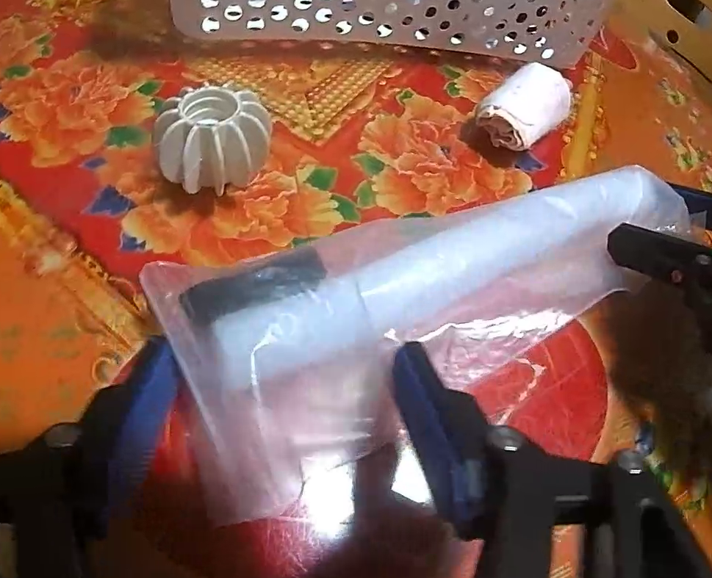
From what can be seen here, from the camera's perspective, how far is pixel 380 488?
0.125 meters

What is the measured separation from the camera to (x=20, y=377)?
0.371 ft

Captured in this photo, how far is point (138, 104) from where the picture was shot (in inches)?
7.12

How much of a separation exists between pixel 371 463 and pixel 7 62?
27.9 centimetres

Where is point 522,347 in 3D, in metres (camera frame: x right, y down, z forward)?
(0.062, 0.023, 0.159)

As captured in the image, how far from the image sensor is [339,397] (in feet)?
0.428

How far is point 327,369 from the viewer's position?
0.128 metres

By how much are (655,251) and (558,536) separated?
11.2 cm

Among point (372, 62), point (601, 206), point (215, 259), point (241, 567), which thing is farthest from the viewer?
point (372, 62)

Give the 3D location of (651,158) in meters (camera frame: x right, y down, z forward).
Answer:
(0.205, -0.078, 0.250)

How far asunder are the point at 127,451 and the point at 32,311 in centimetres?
8.4

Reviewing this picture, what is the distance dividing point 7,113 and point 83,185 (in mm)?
78

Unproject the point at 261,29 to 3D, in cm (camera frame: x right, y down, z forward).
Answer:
(-4.5, -13.2, 19.9)

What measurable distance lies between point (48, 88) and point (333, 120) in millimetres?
150

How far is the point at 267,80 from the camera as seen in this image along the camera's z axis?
20.5 cm

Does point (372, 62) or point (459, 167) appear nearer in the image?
point (459, 167)

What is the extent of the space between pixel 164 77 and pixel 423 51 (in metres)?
0.154

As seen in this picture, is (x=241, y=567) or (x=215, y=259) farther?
(x=215, y=259)

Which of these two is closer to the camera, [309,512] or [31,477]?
[31,477]

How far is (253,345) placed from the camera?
4.54 inches

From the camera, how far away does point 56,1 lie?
22.1 cm

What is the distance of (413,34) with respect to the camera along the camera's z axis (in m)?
0.219

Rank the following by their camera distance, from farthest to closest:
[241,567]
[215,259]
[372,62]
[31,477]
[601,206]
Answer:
[372,62] → [601,206] → [215,259] → [241,567] → [31,477]
